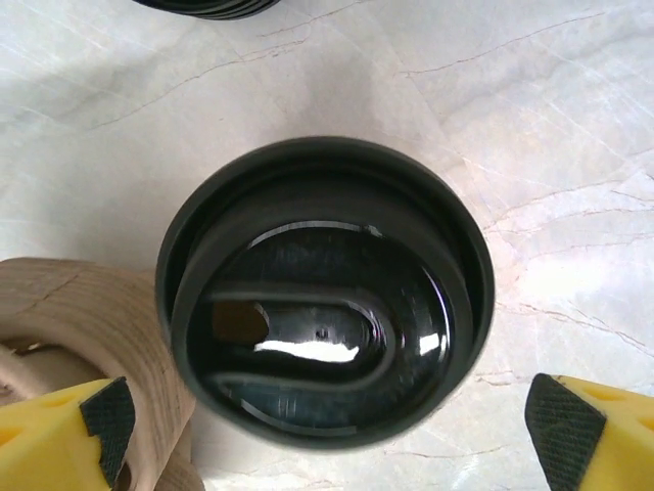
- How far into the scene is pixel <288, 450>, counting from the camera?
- Roughly 27 cm.
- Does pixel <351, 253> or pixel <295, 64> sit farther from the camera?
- Pixel <295, 64>.
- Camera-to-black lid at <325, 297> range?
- Roughly 9 cm.
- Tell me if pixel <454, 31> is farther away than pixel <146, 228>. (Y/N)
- N.
